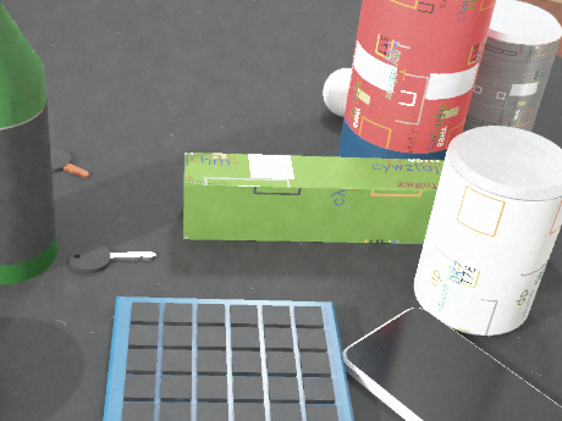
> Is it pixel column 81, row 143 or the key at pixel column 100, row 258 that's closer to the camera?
key at pixel column 100, row 258
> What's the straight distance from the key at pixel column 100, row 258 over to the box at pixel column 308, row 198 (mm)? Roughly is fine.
139
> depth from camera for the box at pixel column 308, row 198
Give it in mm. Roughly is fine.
581
